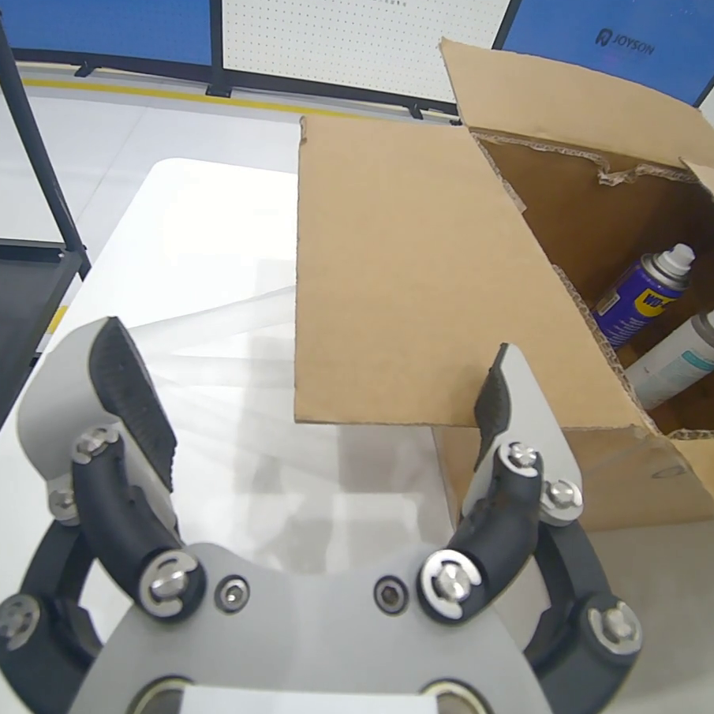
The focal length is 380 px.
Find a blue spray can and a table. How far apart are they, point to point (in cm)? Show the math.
Blue spray can: at (648, 293), depth ≈ 30.1 cm
Table: at (176, 226), depth ≈ 40.3 cm
Gap across the image ≈ 43.3 cm
Depth gap = 40.3 - 30.1 = 10.2 cm
Straight-line distance = √(gap across the image² + depth gap²) = √(43.3² + 10.2²) = 44.5 cm
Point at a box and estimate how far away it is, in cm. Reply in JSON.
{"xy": [414, 252], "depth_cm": 17.2}
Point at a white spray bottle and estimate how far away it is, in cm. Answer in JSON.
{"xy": [697, 356], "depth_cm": 26.5}
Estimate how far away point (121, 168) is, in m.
1.606
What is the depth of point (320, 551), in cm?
22.7
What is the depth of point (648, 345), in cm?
35.6
